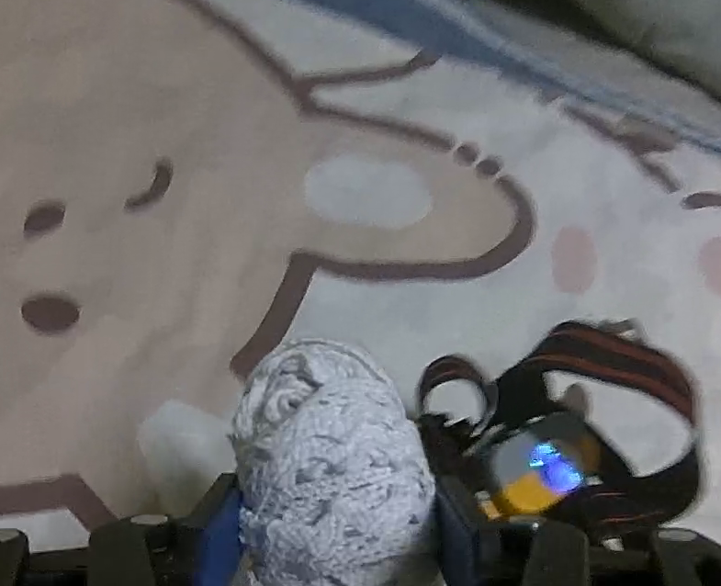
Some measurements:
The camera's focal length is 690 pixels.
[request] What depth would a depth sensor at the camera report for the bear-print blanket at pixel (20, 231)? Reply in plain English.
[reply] The distance between the lens and the bear-print blanket at pixel (20, 231) is 27.4 cm.
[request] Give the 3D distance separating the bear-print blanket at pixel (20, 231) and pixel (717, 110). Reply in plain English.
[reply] A straight line from the bear-print blanket at pixel (20, 231) to pixel (717, 110) would be 53.2 cm long.
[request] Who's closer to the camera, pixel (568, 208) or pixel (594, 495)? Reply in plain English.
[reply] Comparing pixel (568, 208) with pixel (594, 495), the nearer to the camera is pixel (594, 495).
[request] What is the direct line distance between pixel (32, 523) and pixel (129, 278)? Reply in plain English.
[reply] The real-world distance between pixel (32, 523) and pixel (129, 278) is approximately 11.4 cm.
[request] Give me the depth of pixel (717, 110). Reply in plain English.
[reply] From the lens, pixel (717, 110) is about 51.7 cm away.
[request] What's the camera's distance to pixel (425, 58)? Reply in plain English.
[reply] The distance from the camera to pixel (425, 58) is 41.0 cm.
